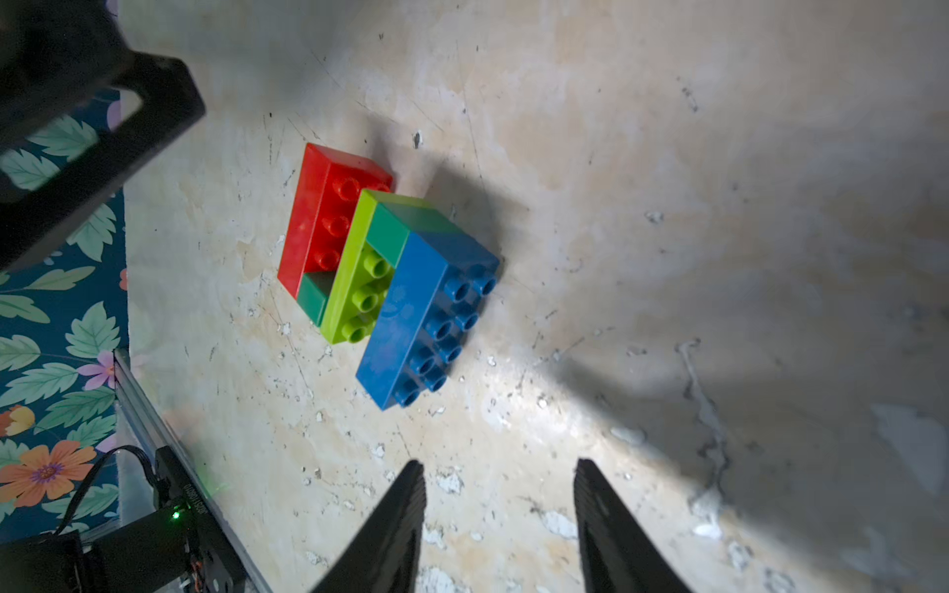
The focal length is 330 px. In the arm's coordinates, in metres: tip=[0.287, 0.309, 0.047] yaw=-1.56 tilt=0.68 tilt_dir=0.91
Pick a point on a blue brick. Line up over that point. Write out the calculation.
Blue brick: pixel (407, 313)
Where the gripper would land: (491, 477)
Offset right in the image ≈ -0.037 m
Offset up in the image ≈ 0.041 m
Image right, in the arm's axes = (cos(yaw), sin(yaw)) = (cos(-1.56), sin(-1.56)) = (0.011, -1.000)
Image up, in the arm's axes = (-sin(yaw), cos(yaw)) = (1.000, 0.011)
Move = offset right × image right + offset up × image up = -0.037 × (0.011, -1.000) + 0.041 × (1.000, 0.011) = (0.041, 0.037) m
Target = tip + move = (0.287, 0.309) + (0.041, 0.037) = (0.328, 0.346) m
Distance to move = √(0.041² + 0.037²) = 0.055 m
Lined up already (within 0.02 m)? 0.055 ≥ 0.02, so no
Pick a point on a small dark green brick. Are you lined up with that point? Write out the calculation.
Small dark green brick: pixel (314, 301)
Where the gripper would land: (491, 477)
Offset right in the image ≈ -0.094 m
Offset up in the image ≈ 0.041 m
Image right, in the arm's axes = (cos(yaw), sin(yaw)) = (cos(-1.56), sin(-1.56)) = (0.011, -1.000)
Image up, in the arm's axes = (-sin(yaw), cos(yaw)) = (1.000, 0.011)
Move = offset right × image right + offset up × image up = -0.094 × (0.011, -1.000) + 0.041 × (1.000, 0.011) = (0.040, 0.094) m
Target = tip + move = (0.287, 0.309) + (0.040, 0.094) = (0.327, 0.403) m
Distance to move = √(0.040² + 0.094²) = 0.102 m
Lined up (within 0.02 m)? 0.102 ≥ 0.02, so no
